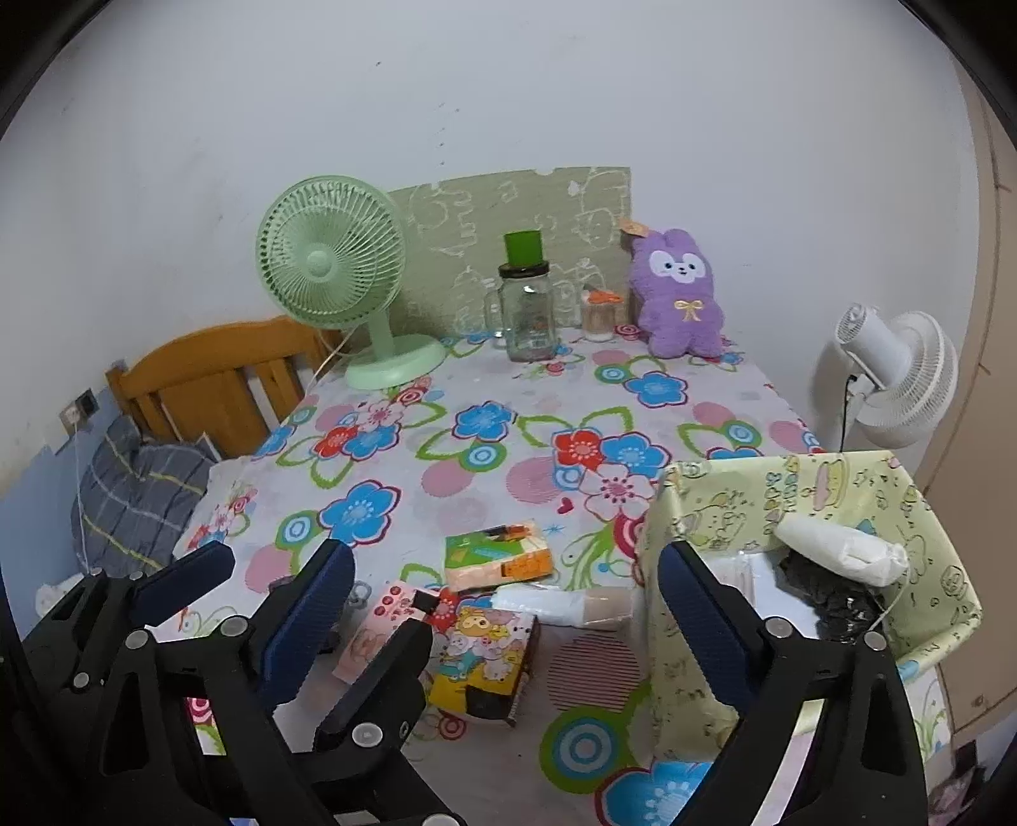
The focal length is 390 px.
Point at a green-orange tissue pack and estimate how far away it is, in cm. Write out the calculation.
Position in the image: (499, 556)
Endpoints: (443, 566), (548, 547)
Size in the image = sqrt((548 - 443)**2 + (566 - 547)**2) = 107 px
True size ~ 7.0 cm
Distance = focal length * true size / size in the image = 390 * 7.0 / 107 = 25.5 cm
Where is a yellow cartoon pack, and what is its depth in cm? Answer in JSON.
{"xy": [487, 661], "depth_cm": 20.1}
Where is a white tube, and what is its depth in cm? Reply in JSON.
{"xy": [563, 604], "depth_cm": 23.3}
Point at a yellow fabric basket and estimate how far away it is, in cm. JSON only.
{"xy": [719, 528], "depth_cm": 22.2}
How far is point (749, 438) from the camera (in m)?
0.362
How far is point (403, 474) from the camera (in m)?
0.390
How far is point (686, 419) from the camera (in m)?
0.402
